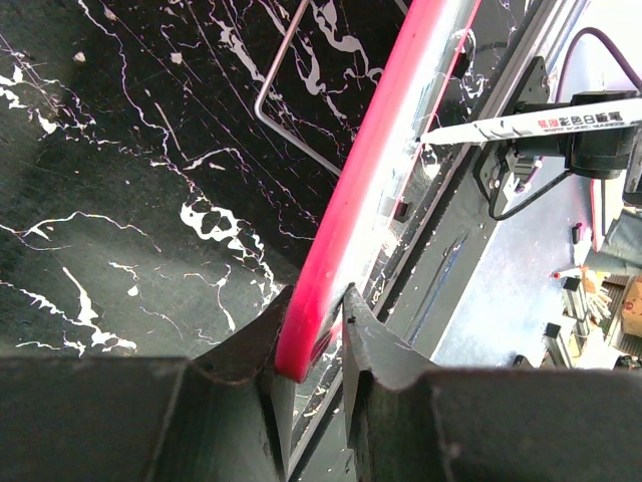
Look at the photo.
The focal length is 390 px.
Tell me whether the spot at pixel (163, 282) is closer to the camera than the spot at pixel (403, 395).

No

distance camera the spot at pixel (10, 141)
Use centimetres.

Approximately 17.8 cm.

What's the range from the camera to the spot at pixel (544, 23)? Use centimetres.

Around 50.3 cm.

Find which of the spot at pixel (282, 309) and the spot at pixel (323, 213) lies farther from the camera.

Looks like the spot at pixel (323, 213).

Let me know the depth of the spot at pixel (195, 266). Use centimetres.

Around 25.2 cm.

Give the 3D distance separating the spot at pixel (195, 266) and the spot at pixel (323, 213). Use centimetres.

Straight line: 11.2 cm.

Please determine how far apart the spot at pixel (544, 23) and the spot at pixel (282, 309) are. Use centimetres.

My estimate is 57.9 cm.

